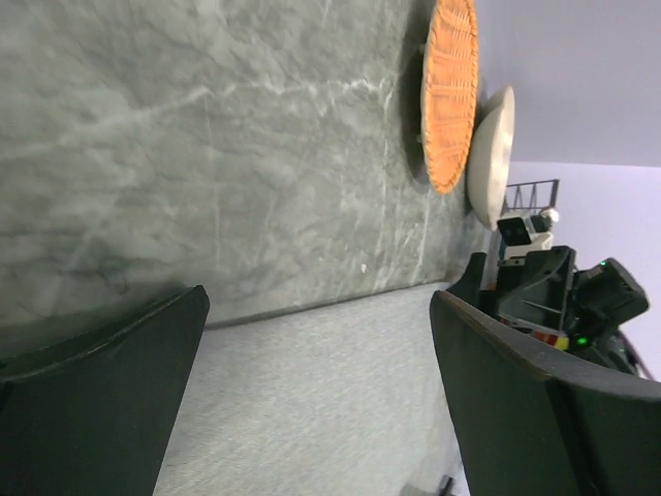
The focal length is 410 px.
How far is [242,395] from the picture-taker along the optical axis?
0.615ft

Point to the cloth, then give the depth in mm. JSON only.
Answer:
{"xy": [310, 413], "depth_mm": 250}

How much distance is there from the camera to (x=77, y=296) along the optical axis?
11.5 centimetres

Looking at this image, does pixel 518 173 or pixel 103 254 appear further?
pixel 518 173

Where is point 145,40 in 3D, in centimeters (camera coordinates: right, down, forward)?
(-5.6, -6.4, 12.1)

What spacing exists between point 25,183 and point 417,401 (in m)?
0.48

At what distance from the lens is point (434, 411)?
0.60 m

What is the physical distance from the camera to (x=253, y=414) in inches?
7.75

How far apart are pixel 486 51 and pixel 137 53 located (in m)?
0.51

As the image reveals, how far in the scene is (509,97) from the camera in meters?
0.58

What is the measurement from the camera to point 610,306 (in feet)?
1.57

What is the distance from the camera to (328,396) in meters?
0.27

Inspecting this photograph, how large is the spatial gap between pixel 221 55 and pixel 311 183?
8.2 cm

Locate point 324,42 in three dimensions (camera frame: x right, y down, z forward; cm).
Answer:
(-0.2, -10.6, 20.6)

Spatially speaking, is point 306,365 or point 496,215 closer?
point 306,365

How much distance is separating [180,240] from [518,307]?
0.38 metres

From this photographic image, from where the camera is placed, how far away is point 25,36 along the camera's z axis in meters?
0.10

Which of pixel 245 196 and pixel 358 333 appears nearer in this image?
pixel 245 196
